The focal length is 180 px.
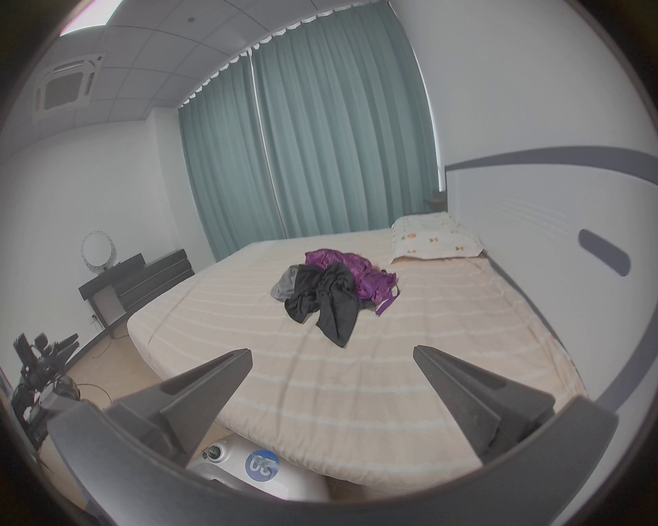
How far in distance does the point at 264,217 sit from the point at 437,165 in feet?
6.441

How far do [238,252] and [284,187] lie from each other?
0.868 meters

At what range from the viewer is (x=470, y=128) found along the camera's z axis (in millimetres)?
593

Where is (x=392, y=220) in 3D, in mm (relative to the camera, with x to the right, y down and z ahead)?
(636, -431, 1679)

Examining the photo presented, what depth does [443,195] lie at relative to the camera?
1.243 m

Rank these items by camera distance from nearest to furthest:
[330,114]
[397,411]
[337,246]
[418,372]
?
1. [397,411]
2. [418,372]
3. [337,246]
4. [330,114]

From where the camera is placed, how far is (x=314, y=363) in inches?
16.04

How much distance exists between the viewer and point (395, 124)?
50.16 inches

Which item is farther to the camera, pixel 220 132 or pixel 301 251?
pixel 220 132

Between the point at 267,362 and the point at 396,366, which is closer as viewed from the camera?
the point at 396,366

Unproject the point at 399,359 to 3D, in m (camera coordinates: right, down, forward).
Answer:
(0.164, 0.222, 0.367)

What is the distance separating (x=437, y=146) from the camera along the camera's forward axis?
3.994 feet

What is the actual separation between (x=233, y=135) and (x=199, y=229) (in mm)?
1596

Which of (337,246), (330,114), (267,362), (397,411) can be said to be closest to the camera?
(397,411)

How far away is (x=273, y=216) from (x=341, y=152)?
106.1 cm

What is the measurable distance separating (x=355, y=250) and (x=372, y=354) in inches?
29.62

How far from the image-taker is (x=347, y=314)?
540 mm

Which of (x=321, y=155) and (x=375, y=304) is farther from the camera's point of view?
(x=321, y=155)

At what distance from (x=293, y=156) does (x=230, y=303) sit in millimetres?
1592

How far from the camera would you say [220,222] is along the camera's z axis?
2.382m

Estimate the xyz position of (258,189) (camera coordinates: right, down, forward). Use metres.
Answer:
(-0.846, -0.888, 1.959)

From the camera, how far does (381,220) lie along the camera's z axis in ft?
5.539

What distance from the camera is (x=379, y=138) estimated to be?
1.374m
